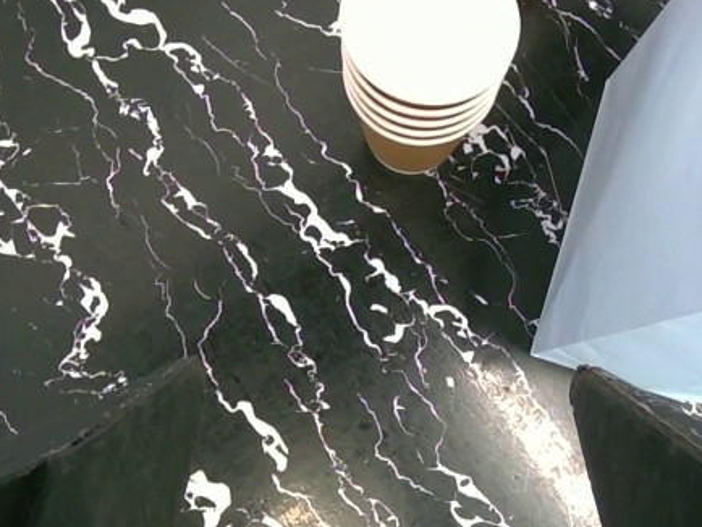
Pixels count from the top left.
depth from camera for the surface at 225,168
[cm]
Around 44.8 centimetres.

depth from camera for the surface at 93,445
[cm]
Around 9.5 centimetres.

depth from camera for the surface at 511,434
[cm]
Around 40.6 centimetres.

